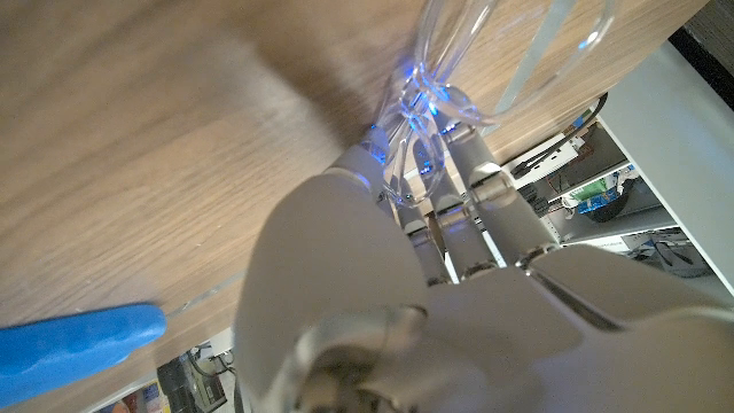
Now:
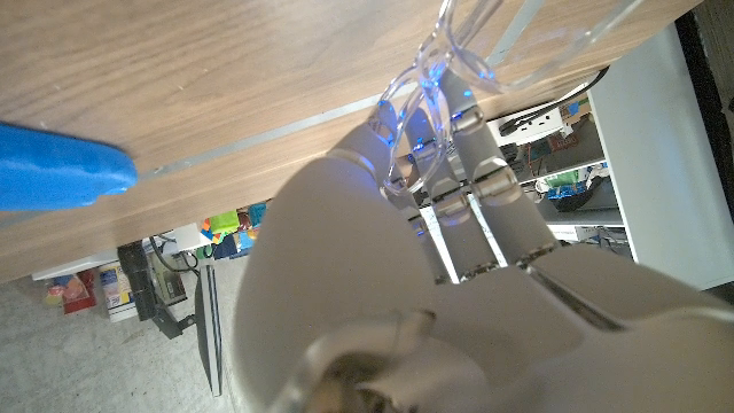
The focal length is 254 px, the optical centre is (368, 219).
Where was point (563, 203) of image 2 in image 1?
[599, 214]
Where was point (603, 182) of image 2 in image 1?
[636, 184]
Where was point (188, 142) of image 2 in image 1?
[212, 277]
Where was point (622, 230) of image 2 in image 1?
[677, 229]
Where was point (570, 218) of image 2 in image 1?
[611, 228]
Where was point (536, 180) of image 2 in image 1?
[561, 197]
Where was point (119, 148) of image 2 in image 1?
[148, 302]
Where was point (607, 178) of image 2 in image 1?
[638, 178]
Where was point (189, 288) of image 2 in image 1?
[228, 387]
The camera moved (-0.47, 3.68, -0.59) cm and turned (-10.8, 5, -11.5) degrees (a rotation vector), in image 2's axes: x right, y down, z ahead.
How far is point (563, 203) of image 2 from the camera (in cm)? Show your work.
Match in image 1: (599, 214)
Lens distortion: small
With the camera's turn undone = (599, 214) rotated by (10.8, -5, 11.5) degrees = (564, 209)
Shift in y = 209 - 203 = 6 px, too small to triangulate
Depth ≈ 183.7 cm
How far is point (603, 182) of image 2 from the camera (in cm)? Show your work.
Match in image 1: (636, 184)
Lens distortion: small
With the camera's turn undone = (636, 184) rotated by (10.8, -5, 11.5) degrees = (604, 189)
Shift in y = 189 - 182 = 7 px, too small to triangulate
Depth ≈ 154.5 cm
